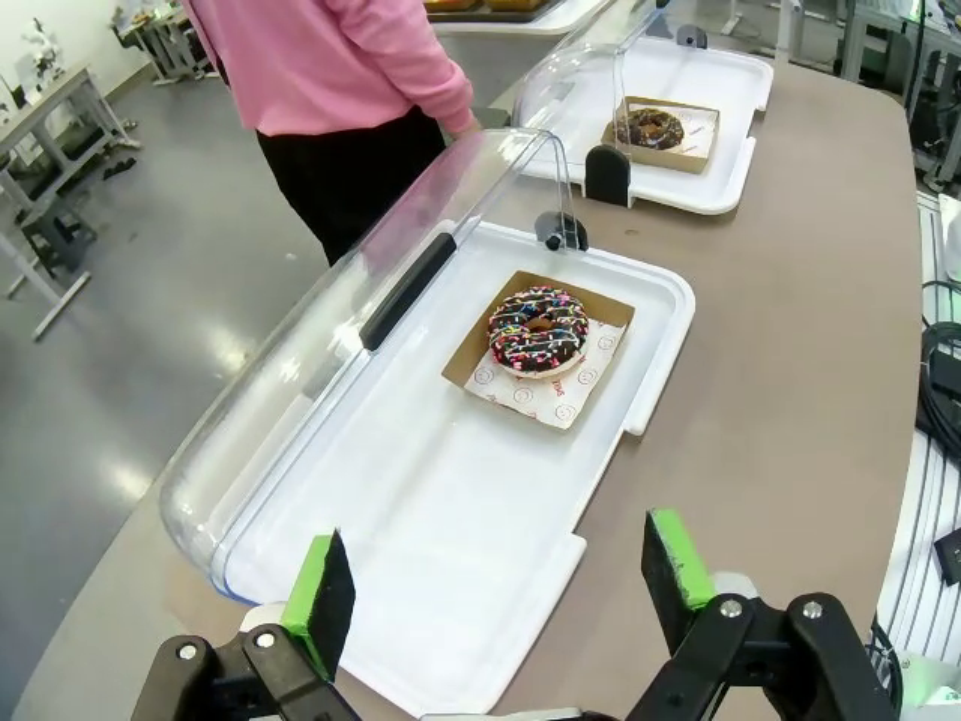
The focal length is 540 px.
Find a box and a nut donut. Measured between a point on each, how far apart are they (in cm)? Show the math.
Box: pixel (551, 401), depth ≈ 47.0 cm
Nut donut: pixel (538, 326), depth ≈ 48.8 cm
Gap in the image plane ≈ 6.7 cm
Depth gap = 48.8 − 47.0 = 1.8 cm
Total distance = √(gap in the image plane² + depth gap²) = √(6.7² + 1.8²) = 6.9 cm
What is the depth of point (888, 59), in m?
1.665
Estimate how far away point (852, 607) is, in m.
0.333
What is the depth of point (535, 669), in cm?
36.4
